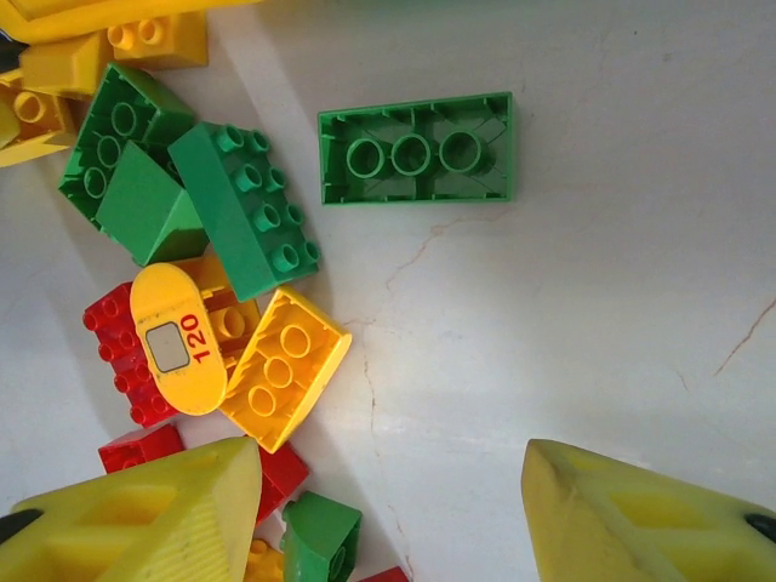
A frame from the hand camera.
What two moves in the plane normal to the approach direction would put the TCP in line with the upturned green brick at pixel <416, 148>? Reply in plain English.
The sideways and vertical offset from the gripper's axis to the upturned green brick at pixel <416, 148> is 0.008 m right and 0.044 m up.
How far ahead, along the approach direction, is the upturned green brick at pixel <416, 148> from the gripper fingers? Reply in plain English.
The fingertips would draw even with the upturned green brick at pixel <416, 148> after a forward move of 0.093 m.
